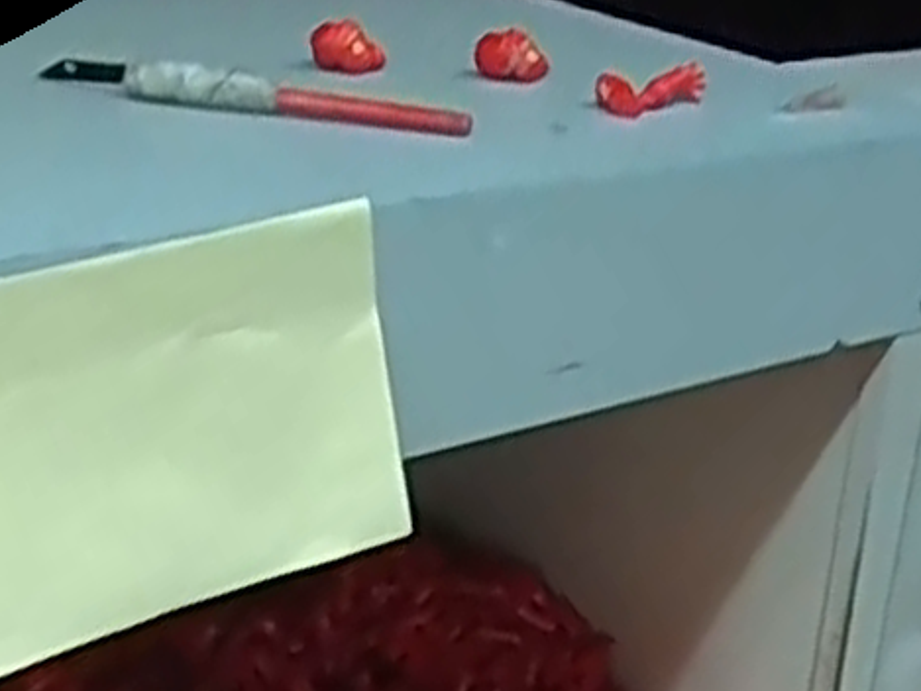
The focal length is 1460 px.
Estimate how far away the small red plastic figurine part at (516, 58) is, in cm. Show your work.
Edge pixels: (473, 60), (548, 60)
Actual span parallel to the image plane ≈ 2.1 cm
Span in the image = 548 - 473 = 75 px
Depth = focal length × actual span / span in the image = 1460 × 2.1 / 75 = 40.9 cm
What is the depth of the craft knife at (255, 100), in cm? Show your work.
Edge pixels: (47, 67), (472, 122)
Actual span parallel to the image plane ≈ 10.7 cm
Span in the image = √((472 - 47)² + (122 - 67)²) = 429 px
Depth = focal length × actual span / span in the image = 1460 × 10.7 / 429 = 36.4 cm
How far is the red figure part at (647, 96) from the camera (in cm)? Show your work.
Edge pixels: (594, 98), (706, 85)
Actual span parallel to the image plane ≈ 3.1 cm
Span in the image = √((706 - 594)² + (98 - 85)²) = 113 px
Depth = focal length × actual span / span in the image = 1460 × 3.1 / 113 = 40.1 cm
